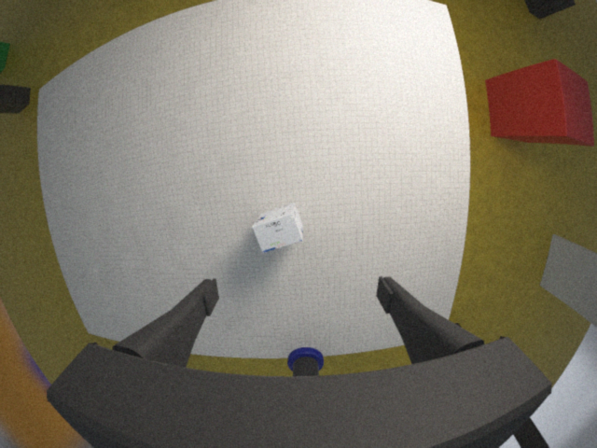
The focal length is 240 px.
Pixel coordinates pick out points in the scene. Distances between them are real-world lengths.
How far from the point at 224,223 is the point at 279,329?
0.890ft

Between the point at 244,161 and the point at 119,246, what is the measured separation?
0.375 meters

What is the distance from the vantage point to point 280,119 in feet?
1.316

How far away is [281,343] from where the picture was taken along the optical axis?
53.0 cm

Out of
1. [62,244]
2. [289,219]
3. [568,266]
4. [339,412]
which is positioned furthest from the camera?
[568,266]

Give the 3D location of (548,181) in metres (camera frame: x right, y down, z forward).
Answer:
(1.704, -0.289, 0.991)

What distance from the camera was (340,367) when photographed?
1330 mm

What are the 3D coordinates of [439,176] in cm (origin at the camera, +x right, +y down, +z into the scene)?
(28.4, -9.5, 42.3)

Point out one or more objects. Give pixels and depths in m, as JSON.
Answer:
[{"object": "box", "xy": [278, 228], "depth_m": 0.357}]

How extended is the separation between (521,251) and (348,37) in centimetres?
168.4

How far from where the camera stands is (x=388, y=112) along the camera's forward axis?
0.393 metres

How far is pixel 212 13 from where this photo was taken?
33.6cm

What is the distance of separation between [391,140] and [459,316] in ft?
4.646

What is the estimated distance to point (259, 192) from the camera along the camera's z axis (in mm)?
436

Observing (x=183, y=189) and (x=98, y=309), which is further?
(x=98, y=309)

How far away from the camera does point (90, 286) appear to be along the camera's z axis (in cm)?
50.6

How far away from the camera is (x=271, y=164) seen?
423 mm

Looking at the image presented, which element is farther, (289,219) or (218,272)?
(218,272)
